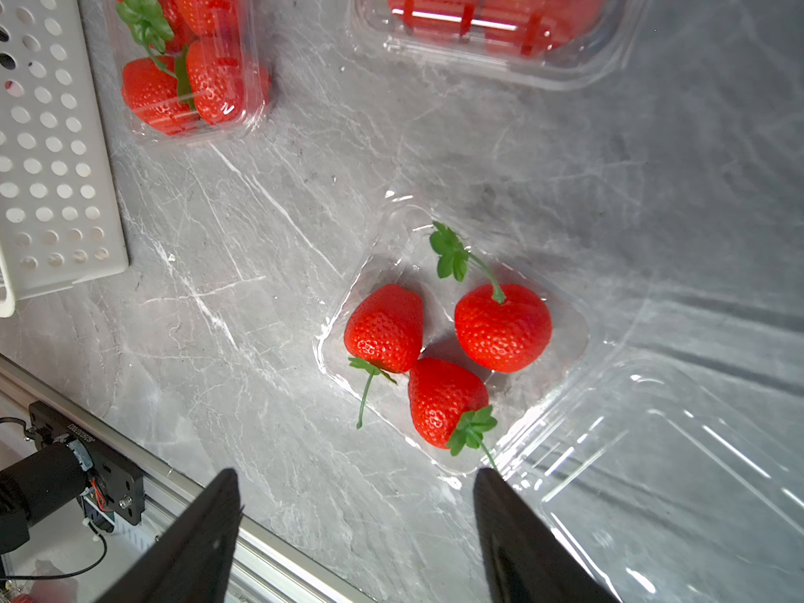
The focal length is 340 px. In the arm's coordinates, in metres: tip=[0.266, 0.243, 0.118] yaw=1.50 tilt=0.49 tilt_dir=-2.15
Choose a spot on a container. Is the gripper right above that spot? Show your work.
Container: pixel (553, 44)
Going straight down, the gripper lands at: (431, 366)
Gap right in the picture ≈ 0.037 m
Gap up in the picture ≈ 0.123 m
Picture right, in the arm's axes = (cos(yaw), sin(yaw)) = (cos(1.50), sin(1.50)) = (0.071, 0.997)
Picture up, in the arm's axes = (-sin(yaw), cos(yaw)) = (-0.997, 0.071)
Move = gap right · picture right + gap up · picture up = 0.037 · (0.071, 0.997) + 0.123 · (-0.997, 0.071) = (-0.120, 0.046) m
Goal = tip + move = (0.266, 0.243) + (-0.120, 0.046) = (0.146, 0.289) m
Length of the move = √((-0.120)² + 0.046²) = 0.129 m
Lined up (within 0.02 m)? 0.129 ≥ 0.02, so no
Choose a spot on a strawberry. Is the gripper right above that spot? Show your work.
Strawberry: pixel (385, 325)
Going straight down, the gripper lands at: (431, 366)
Gap right in the picture ≈ -0.021 m
Gap up in the picture ≈ 0.020 m
Picture right, in the arm's axes = (cos(yaw), sin(yaw)) = (cos(1.50), sin(1.50)) = (0.071, 0.997)
Picture up, in the arm's axes = (-sin(yaw), cos(yaw)) = (-0.997, 0.071)
Move = gap right · picture right + gap up · picture up = -0.021 · (0.071, 0.997) + 0.020 · (-0.997, 0.071) = (-0.021, -0.020) m
Goal = tip + move = (0.266, 0.243) + (-0.021, -0.020) = (0.245, 0.223) m
Length of the move = √((-0.021)² + (-0.020)²) = 0.029 m
Lined up (within 0.02 m)? 0.029 ≥ 0.02, so no
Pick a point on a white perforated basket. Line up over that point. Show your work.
White perforated basket: pixel (3, 227)
Going straight down, the gripper lands at: (431, 366)
Gap right in the picture ≈ -0.259 m
Gap up in the picture ≈ 0.058 m
Picture right, in the arm's axes = (cos(yaw), sin(yaw)) = (cos(1.50), sin(1.50)) = (0.071, 0.997)
Picture up, in the arm's axes = (-sin(yaw), cos(yaw)) = (-0.997, 0.071)
Move = gap right · picture right + gap up · picture up = -0.259 · (0.071, 0.997) + 0.058 · (-0.997, 0.071) = (-0.076, -0.254) m
Goal = tip + move = (0.266, 0.243) + (-0.076, -0.254) = (0.190, -0.011) m
Length of the move = √((-0.076)² + (-0.254)²) = 0.265 m
Lined up before the move (within 0.02 m)? 0.265 ≥ 0.02, so no
